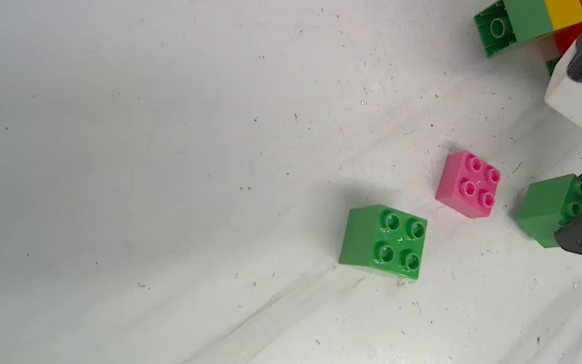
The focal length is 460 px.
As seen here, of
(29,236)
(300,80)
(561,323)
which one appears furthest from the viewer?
(561,323)

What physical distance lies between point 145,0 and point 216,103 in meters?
0.062

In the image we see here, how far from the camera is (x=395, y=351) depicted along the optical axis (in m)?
0.277

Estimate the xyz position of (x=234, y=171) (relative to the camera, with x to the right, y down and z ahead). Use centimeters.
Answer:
(-2.9, -0.6, 25.7)

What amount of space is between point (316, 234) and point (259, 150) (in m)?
0.056

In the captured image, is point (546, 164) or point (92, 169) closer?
point (92, 169)

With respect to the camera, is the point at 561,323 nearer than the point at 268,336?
No

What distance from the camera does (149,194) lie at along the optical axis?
0.797 ft

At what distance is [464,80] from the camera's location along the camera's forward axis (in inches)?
12.40

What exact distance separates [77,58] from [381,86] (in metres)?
0.172

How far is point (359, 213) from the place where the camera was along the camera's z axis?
0.857 ft

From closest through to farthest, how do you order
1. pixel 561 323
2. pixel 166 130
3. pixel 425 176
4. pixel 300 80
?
1. pixel 166 130
2. pixel 300 80
3. pixel 425 176
4. pixel 561 323

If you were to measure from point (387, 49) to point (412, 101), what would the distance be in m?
0.036

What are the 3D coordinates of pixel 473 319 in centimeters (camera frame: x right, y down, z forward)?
(12.2, 8.4, 29.7)

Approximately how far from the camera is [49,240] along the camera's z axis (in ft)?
0.746

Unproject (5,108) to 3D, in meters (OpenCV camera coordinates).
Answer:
(-0.129, -0.032, 0.227)

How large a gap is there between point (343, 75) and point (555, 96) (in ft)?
0.401

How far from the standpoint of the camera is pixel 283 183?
26.5 centimetres

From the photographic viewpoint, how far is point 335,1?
0.288 metres

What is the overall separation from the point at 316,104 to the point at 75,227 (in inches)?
5.51

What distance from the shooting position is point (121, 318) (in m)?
0.234

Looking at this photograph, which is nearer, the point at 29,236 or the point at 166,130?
the point at 29,236

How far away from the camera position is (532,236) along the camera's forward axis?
30.7 cm
